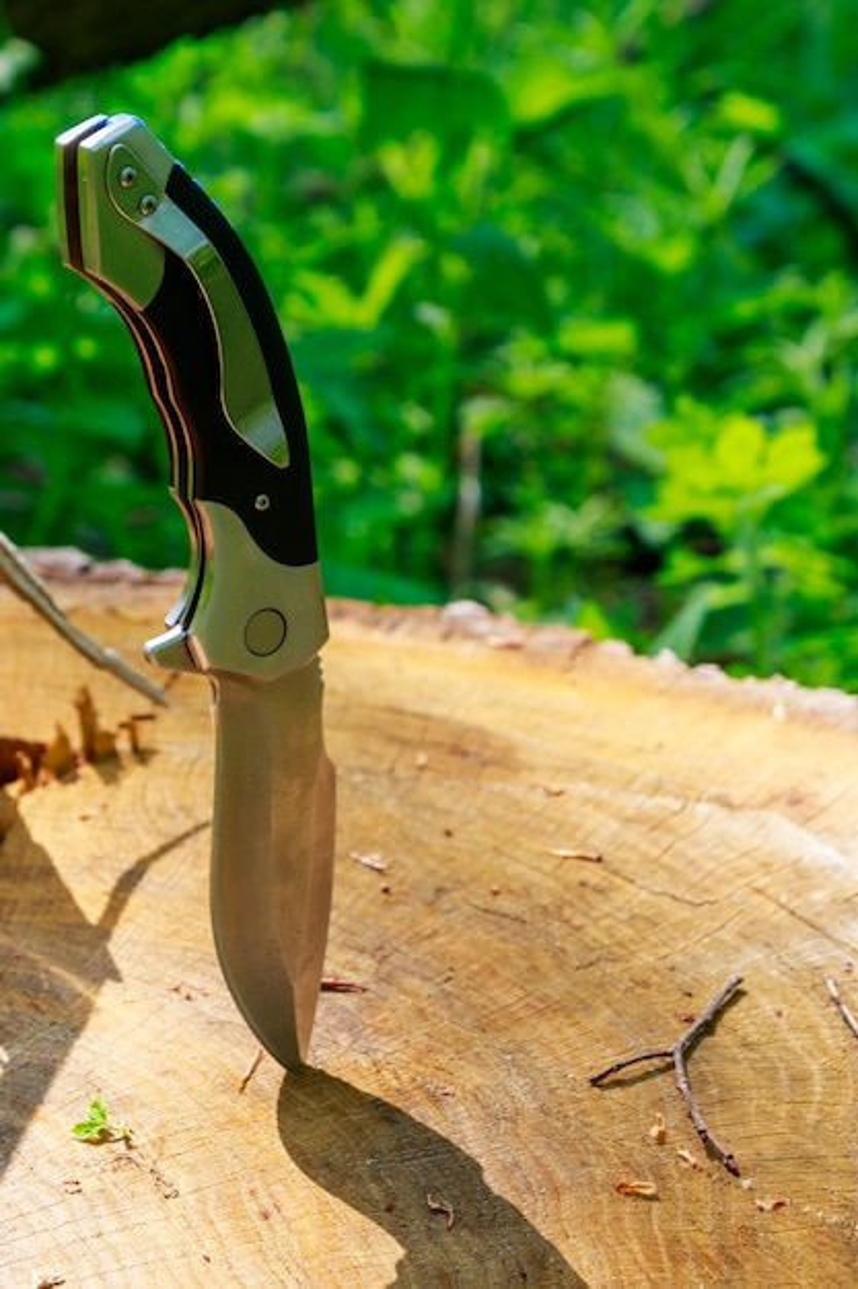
Pixel 182,429 is how far from the camera?
Around 21.1 inches.
Report the depth value at pixel 221,303.
Roughly 20.8 inches from the viewpoint.
Please estimate how far pixel 221,303 lies from the thin stick seen at 682,1071.
The distance is about 8.0 inches.
how far is the folding knife seen at 229,552 from pixel 182,429 in real life
About 1.2 inches apart.
Depth estimate for the folding knife, please.
It's roughly 21.7 inches from the lens.
How far is the thin stick seen at 682,1071 from me, looking through this camera?
Depth: 23.1 inches.
